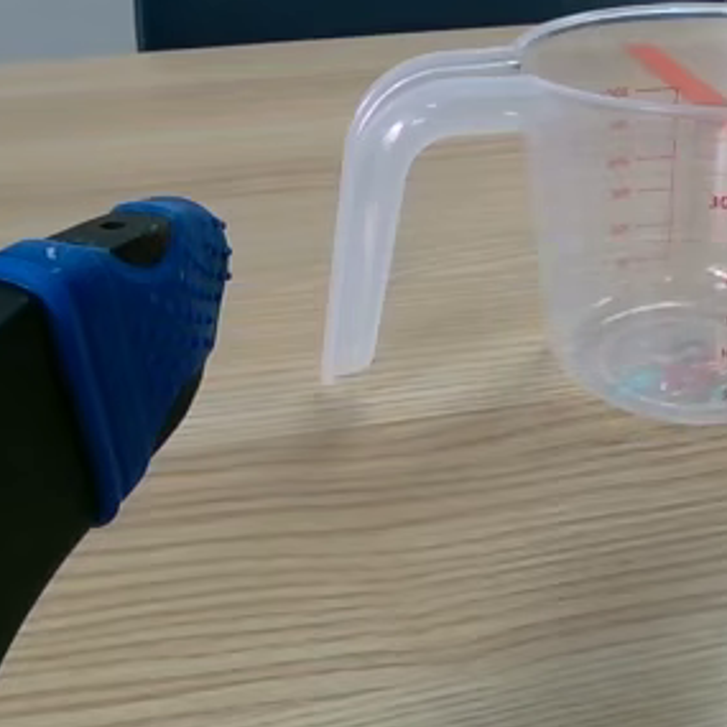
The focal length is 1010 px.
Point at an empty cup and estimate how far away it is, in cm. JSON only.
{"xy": [707, 205], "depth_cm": 21.2}
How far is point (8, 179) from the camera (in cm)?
40.1
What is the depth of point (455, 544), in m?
0.209
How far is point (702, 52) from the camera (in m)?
0.265
